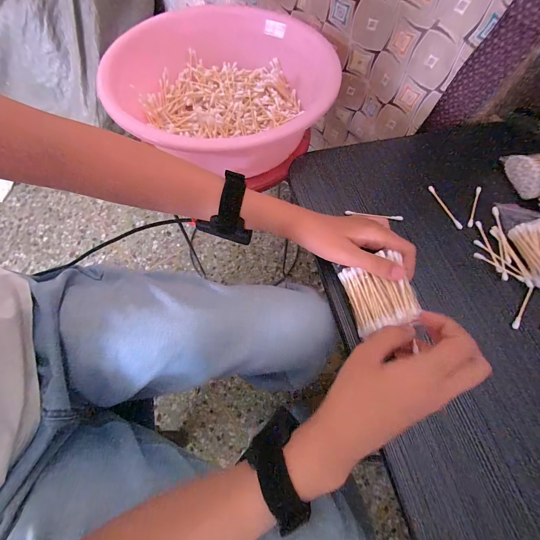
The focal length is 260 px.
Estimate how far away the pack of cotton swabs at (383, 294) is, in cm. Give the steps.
Endpoints: (378, 251), (404, 324)
True size ≈ 7.7 cm
Size in the image = √((404 − 378)² + (324 − 251)²) = 77 px
Distance = focal length × true size ÷ size in the image = 260 × 7.7 ÷ 77 = 26.0 cm
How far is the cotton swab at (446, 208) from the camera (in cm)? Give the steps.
Endpoints: (428, 186), (461, 229)
True size ≈ 7.1 cm
Size in the image = √((461 − 428)² + (229 − 186)²) = 54 px
Distance = focal length × true size ÷ size in the image = 260 × 7.1 ÷ 54 = 34.2 cm
